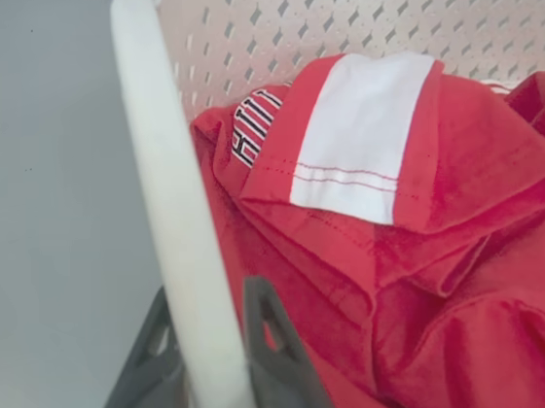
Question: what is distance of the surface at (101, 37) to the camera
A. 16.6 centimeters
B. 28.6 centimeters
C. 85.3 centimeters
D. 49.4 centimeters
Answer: B

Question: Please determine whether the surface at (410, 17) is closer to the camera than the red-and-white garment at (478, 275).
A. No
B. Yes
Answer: A

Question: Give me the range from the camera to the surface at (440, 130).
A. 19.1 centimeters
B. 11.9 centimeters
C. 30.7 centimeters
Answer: A

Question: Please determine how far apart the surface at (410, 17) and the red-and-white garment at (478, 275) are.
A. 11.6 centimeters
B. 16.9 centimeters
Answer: A

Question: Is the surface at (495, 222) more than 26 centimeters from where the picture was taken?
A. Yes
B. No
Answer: B

